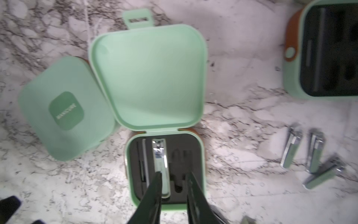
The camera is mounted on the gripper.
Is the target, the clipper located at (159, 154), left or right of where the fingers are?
Left.
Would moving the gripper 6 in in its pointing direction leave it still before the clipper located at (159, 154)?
Nope.
